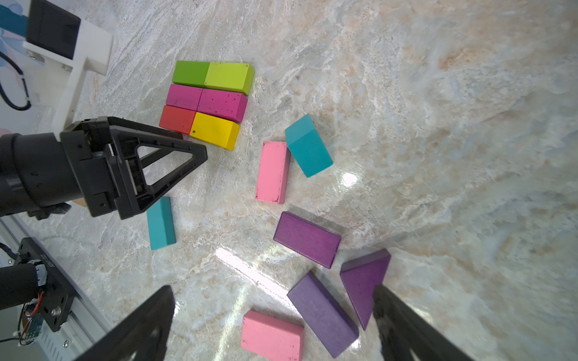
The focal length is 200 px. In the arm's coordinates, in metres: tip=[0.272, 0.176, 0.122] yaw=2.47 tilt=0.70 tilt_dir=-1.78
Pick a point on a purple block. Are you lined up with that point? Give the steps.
Purple block: pixel (302, 236)
Spot straight below the gripper: (315, 256)
Error right in the image ≈ -0.012 m
Error up in the image ≈ 0.016 m
Image right, in the arm's axes = (cos(yaw), sin(yaw)) = (cos(2.47), sin(2.47)) = (-0.783, 0.622)
Image up, in the arm's axes = (-sin(yaw), cos(yaw)) = (-0.622, -0.783)
Move = error right × image right + error up × image up = -0.012 × (-0.783, 0.622) + 0.016 × (-0.622, -0.783) = (-0.001, -0.020) m
Goal = tip + move = (0.272, 0.176) + (-0.001, -0.020) = (0.271, 0.156) m
Length of the move = √((-0.001)² + (-0.020)²) = 0.02002 m
Lined up (within 0.02 m)? 0.02002 ≥ 0.02, so no
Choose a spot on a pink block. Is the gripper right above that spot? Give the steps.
Pink block: pixel (275, 154)
Spot straight below the gripper: (315, 256)
Error right in the image ≈ -0.039 m
Error up in the image ≈ 0.093 m
Image right, in the arm's axes = (cos(yaw), sin(yaw)) = (cos(2.47), sin(2.47)) = (-0.783, 0.622)
Image up, in the arm's axes = (-sin(yaw), cos(yaw)) = (-0.622, -0.783)
Move = error right × image right + error up × image up = -0.039 × (-0.783, 0.622) + 0.093 × (-0.622, -0.783) = (-0.027, -0.097) m
Goal = tip + move = (0.272, 0.176) + (-0.027, -0.097) = (0.245, 0.079) m
Length of the move = √((-0.027)² + (-0.097)²) = 0.101 m
Lined up (within 0.02 m)? 0.101 ≥ 0.02, so no
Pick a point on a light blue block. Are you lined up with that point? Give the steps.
Light blue block: pixel (306, 146)
Spot straight below the gripper: (315, 256)
Error right in the image ≈ -0.005 m
Error up in the image ≈ 0.095 m
Image right, in the arm's axes = (cos(yaw), sin(yaw)) = (cos(2.47), sin(2.47)) = (-0.783, 0.622)
Image up, in the arm's axes = (-sin(yaw), cos(yaw)) = (-0.622, -0.783)
Move = error right × image right + error up × image up = -0.005 × (-0.783, 0.622) + 0.095 × (-0.622, -0.783) = (-0.055, -0.077) m
Goal = tip + move = (0.272, 0.176) + (-0.055, -0.077) = (0.217, 0.099) m
Length of the move = √((-0.055)² + (-0.077)²) = 0.095 m
Lined up (within 0.02 m)? 0.095 ≥ 0.02, so no
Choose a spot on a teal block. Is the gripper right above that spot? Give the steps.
Teal block: pixel (159, 214)
Spot straight below the gripper: (315, 256)
Error right in the image ≈ -0.200 m
Error up in the image ≈ 0.033 m
Image right, in the arm's axes = (cos(yaw), sin(yaw)) = (cos(2.47), sin(2.47)) = (-0.783, 0.622)
Image up, in the arm's axes = (-sin(yaw), cos(yaw)) = (-0.622, -0.783)
Move = error right × image right + error up × image up = -0.200 × (-0.783, 0.622) + 0.033 × (-0.622, -0.783) = (0.136, -0.150) m
Goal = tip + move = (0.272, 0.176) + (0.136, -0.150) = (0.408, 0.026) m
Length of the move = √(0.136² + (-0.150)²) = 0.202 m
Lined up (within 0.02 m)? 0.202 ≥ 0.02, so no
